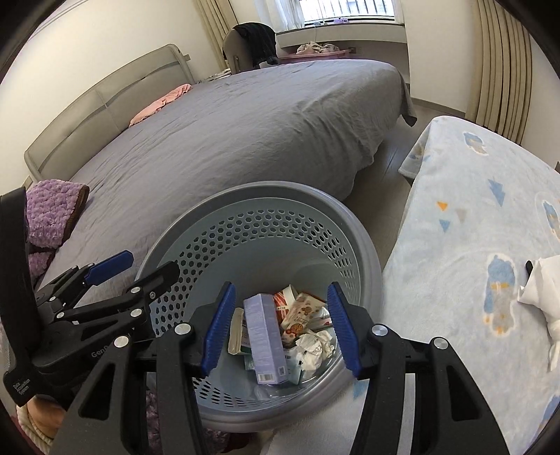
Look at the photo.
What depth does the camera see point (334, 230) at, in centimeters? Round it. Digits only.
22
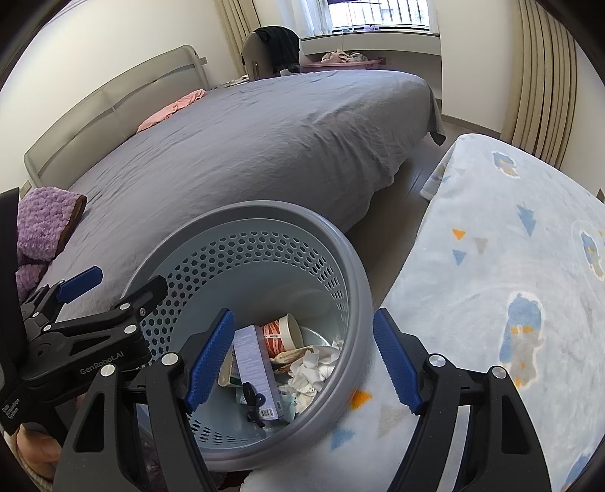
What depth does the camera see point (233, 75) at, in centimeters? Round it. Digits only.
198
